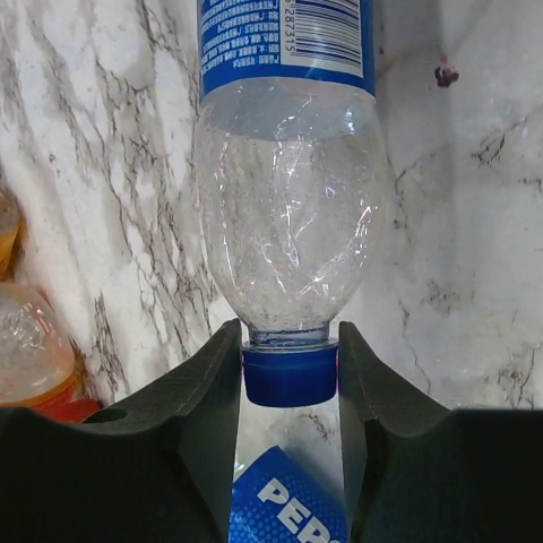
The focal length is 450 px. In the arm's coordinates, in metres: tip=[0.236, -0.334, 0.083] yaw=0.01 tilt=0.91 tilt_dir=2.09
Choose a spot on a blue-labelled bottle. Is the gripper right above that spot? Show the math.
Blue-labelled bottle: at (291, 164)
Where the gripper would land: (291, 333)
Gap right in the picture ≈ 0.013 m
Gap up in the picture ≈ 0.052 m
Picture right, in the arm's axes = (cos(yaw), sin(yaw)) = (cos(0.01), sin(0.01)) = (1.000, 0.010)
Picture up, in the arm's axes = (-sin(yaw), cos(yaw)) = (-0.010, 1.000)
Move = gap right × picture right + gap up × picture up = 0.013 × (1.000, 0.010) + 0.052 × (-0.010, 1.000) = (0.012, 0.052) m
Target = tip + move = (0.236, -0.334) + (0.012, 0.052) = (0.248, -0.282) m
Length of the move = √(0.012² + 0.052²) = 0.053 m
Lined up (within 0.02 m)? 0.053 ≥ 0.02, so no
